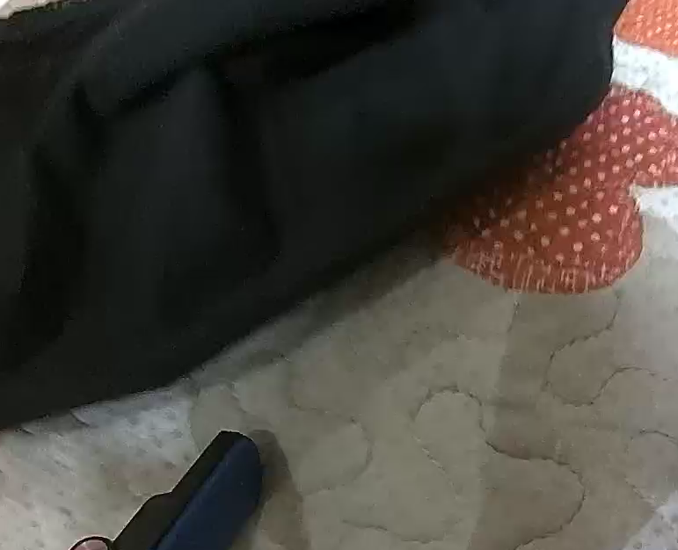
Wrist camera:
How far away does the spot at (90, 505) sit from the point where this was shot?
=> around 11.5 centimeters
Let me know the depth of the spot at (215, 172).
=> around 13.1 centimeters
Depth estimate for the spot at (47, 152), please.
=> around 13.4 centimeters
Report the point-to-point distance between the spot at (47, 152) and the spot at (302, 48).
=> around 7.7 centimeters
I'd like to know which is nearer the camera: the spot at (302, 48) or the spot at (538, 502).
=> the spot at (538, 502)
